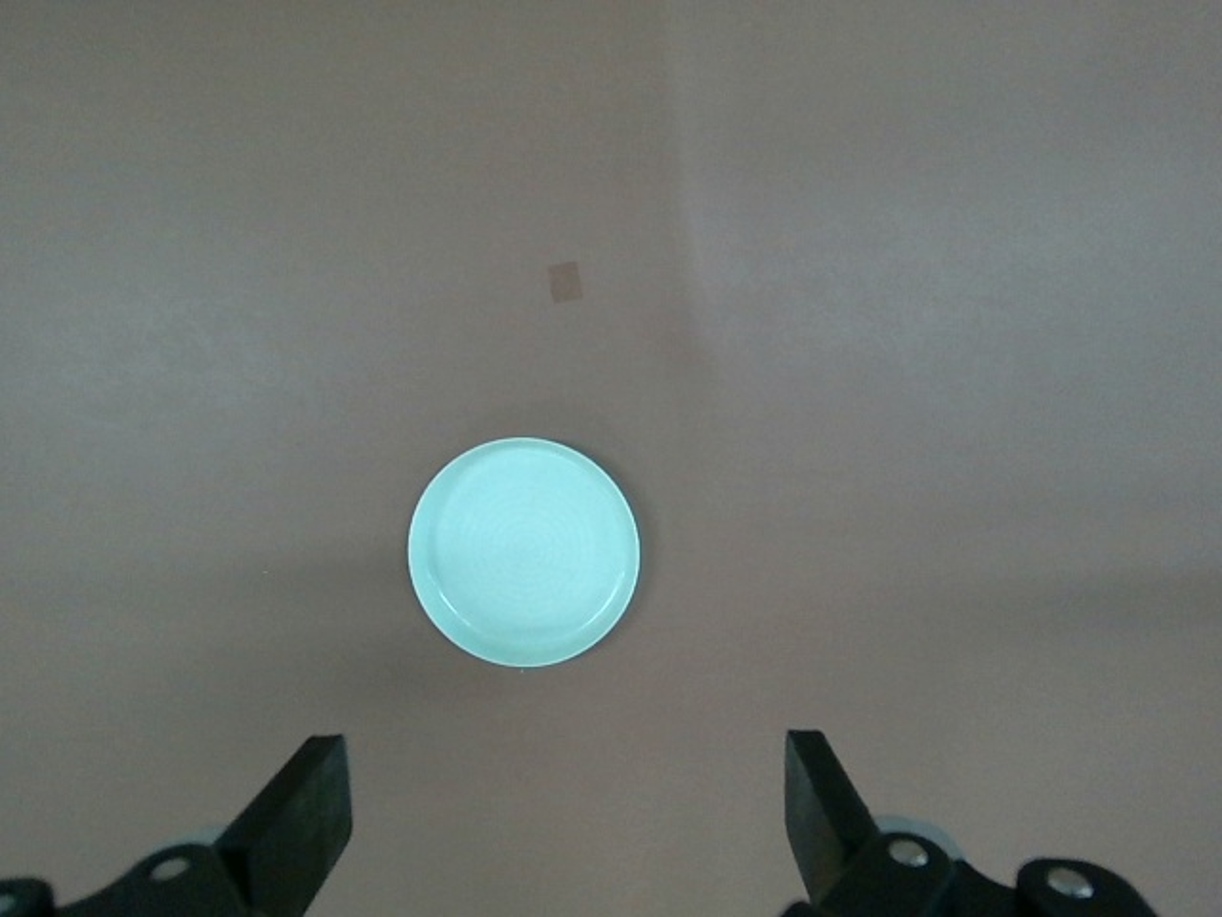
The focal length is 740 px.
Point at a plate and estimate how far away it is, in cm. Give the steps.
Position in the image: (524, 543)
Edge pixels: (442, 470), (604, 633)
Apparent span = sqrt((604 - 442)^2 + (633 - 470)^2) = 230 px
True span ≈ 18.5 cm
Depth = focal length * true span / apparent span = 740 * 18.5 / 230 = 59.5 cm
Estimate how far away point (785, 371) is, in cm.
58.4
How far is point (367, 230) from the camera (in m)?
0.583
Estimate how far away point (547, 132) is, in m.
0.572
